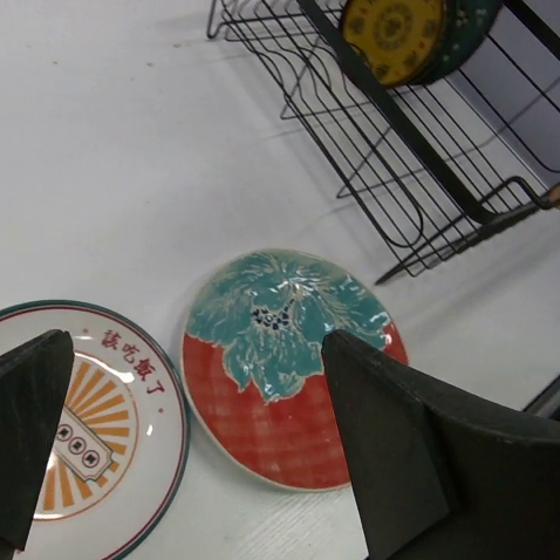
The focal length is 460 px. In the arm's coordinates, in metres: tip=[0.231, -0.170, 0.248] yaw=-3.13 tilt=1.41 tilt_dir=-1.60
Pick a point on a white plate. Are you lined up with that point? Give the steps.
White plate: at (116, 462)
Spot straight below the gripper: (133, 455)
Offset right in the image ≈ -0.012 m
Offset up in the image ≈ -0.006 m
Image right, in the arm's axes = (cos(yaw), sin(yaw)) = (cos(-3.13), sin(-3.13)) = (-1.000, -0.012)
Image up, in the arm's axes = (-sin(yaw), cos(yaw)) = (0.012, -1.000)
Move = offset right × image right + offset up × image up = -0.012 × (-1.000, -0.012) + (-0.006) × (0.012, -1.000) = (0.012, 0.006) m
Target = tip + move = (0.231, -0.170) + (0.012, 0.006) = (0.243, -0.164) m
Distance to move = √(0.012² + 0.006²) = 0.013 m
Lined up (within 0.02 m)? 0.013 < 0.02, so yes
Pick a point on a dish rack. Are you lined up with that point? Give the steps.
Dish rack: at (437, 161)
Spot straight below the gripper: (133, 455)
Offset right in the image ≈ 0.209 m
Offset up in the image ≈ 0.207 m
Image right, in the arm's axes = (cos(yaw), sin(yaw)) = (cos(-3.13), sin(-3.13)) = (-1.000, -0.012)
Image up, in the arm's axes = (-sin(yaw), cos(yaw)) = (0.012, -1.000)
Move = offset right × image right + offset up × image up = 0.209 × (-1.000, -0.012) + 0.207 × (0.012, -1.000) = (-0.207, -0.210) m
Target = tip + move = (0.231, -0.170) + (-0.207, -0.210) = (0.024, -0.380) m
Distance to move = √((-0.207)² + (-0.210)²) = 0.295 m
Lined up (within 0.02 m)? 0.295 ≥ 0.02, so no
